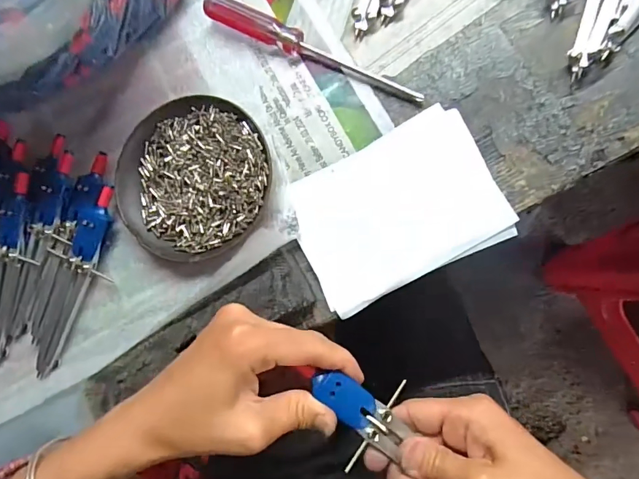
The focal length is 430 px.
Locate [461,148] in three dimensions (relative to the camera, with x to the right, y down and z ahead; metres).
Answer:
(0.094, -0.060, 0.282)

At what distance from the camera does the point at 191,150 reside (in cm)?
31.7

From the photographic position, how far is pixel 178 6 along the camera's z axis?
343mm

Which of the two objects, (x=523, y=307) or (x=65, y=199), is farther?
(x=523, y=307)

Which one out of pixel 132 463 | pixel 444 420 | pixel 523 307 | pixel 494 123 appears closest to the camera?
pixel 132 463

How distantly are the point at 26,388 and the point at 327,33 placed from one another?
13.90 inches

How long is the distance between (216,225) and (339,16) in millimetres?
177

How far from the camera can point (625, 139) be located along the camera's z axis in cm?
25.8

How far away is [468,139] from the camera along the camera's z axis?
0.28 metres

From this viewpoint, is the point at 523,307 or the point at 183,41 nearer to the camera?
the point at 183,41

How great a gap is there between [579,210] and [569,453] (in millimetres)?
447

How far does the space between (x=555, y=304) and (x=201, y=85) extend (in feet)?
2.46

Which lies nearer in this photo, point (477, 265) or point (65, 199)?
point (65, 199)

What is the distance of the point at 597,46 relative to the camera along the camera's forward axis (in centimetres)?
25.8

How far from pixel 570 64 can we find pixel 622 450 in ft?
2.62

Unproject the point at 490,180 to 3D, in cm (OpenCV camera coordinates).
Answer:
(11.0, -3.8, 27.6)

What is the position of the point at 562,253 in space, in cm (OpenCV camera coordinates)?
(45.5, 2.6, 80.3)

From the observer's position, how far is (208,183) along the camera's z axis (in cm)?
30.7

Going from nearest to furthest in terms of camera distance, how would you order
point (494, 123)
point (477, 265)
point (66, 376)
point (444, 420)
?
point (444, 420)
point (494, 123)
point (66, 376)
point (477, 265)

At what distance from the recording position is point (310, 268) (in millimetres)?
300

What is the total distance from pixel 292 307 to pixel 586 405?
2.493ft

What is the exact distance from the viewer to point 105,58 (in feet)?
1.04

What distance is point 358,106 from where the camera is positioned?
0.996ft
